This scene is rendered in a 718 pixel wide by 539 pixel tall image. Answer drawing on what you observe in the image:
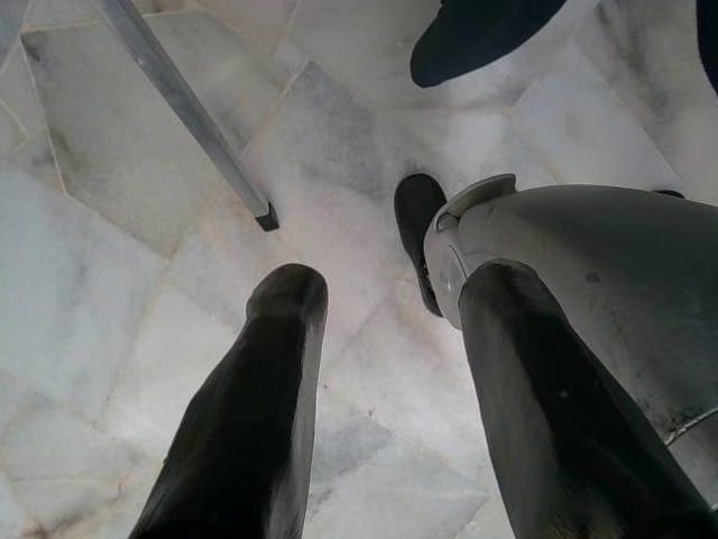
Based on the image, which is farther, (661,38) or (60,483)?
(60,483)

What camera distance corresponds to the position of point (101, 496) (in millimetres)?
670

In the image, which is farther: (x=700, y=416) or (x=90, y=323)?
(x=90, y=323)

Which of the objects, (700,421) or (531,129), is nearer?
(700,421)

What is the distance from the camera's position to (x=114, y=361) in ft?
2.065

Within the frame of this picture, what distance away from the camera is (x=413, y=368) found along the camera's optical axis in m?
0.618

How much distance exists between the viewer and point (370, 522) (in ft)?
2.201

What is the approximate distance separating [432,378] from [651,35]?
19.80 inches

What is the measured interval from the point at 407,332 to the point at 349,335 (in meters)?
0.078

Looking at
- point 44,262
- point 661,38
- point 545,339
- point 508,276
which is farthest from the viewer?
point 44,262

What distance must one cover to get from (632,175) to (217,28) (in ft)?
1.803

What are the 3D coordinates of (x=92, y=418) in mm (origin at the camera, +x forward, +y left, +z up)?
(646, 386, -205)

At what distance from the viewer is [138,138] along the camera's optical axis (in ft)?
1.876

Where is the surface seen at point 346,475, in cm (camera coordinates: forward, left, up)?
(65.5, 2.1, -29.0)

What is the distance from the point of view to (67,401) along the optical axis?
2.108 feet

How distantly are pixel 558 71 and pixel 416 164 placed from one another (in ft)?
0.665

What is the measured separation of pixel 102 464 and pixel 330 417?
346mm

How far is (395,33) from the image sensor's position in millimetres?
539

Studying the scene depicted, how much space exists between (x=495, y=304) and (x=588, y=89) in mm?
576

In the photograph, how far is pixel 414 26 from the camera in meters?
0.535

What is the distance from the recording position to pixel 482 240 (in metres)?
0.235

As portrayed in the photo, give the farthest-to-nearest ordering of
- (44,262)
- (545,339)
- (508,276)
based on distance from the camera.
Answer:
(44,262) → (508,276) → (545,339)

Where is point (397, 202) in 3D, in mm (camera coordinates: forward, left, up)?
(571, -47, 91)
